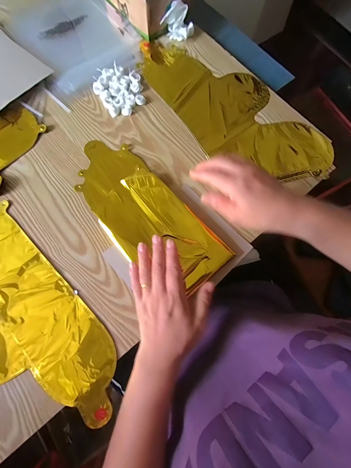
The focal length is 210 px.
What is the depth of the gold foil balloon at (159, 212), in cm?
35.4
